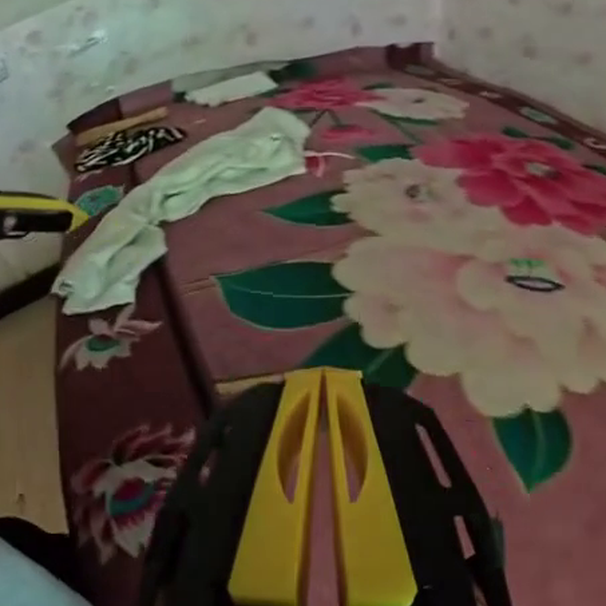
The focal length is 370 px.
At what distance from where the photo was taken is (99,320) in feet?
2.077

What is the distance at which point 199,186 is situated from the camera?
90.0 cm

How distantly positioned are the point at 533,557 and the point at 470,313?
384 mm

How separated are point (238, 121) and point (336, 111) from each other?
1.265ft

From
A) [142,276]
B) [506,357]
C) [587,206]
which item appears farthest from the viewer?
[587,206]

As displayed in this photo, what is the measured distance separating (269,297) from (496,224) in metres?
0.549

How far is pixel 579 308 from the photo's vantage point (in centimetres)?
58.4

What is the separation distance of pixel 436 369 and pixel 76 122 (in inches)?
83.47

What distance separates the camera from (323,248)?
73.0 cm

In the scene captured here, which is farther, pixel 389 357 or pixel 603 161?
pixel 603 161

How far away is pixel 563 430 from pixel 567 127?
5.565 feet

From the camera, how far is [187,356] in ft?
1.801

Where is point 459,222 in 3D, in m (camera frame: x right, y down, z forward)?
(0.343, -0.187, 0.789)

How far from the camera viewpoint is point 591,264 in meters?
0.678

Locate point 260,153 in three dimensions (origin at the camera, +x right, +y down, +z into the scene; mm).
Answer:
(-115, -402, 974)

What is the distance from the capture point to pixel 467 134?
123.8 cm

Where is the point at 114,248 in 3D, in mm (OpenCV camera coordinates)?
(-381, -122, 714)

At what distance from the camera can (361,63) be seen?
6.776 feet

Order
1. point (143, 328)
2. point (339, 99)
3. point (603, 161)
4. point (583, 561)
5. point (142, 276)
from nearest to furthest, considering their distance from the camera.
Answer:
point (583, 561)
point (143, 328)
point (142, 276)
point (603, 161)
point (339, 99)

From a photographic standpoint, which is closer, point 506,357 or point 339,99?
point 506,357

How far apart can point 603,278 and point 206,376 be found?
0.802 metres

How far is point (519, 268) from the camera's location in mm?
668

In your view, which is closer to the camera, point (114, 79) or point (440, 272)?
point (440, 272)
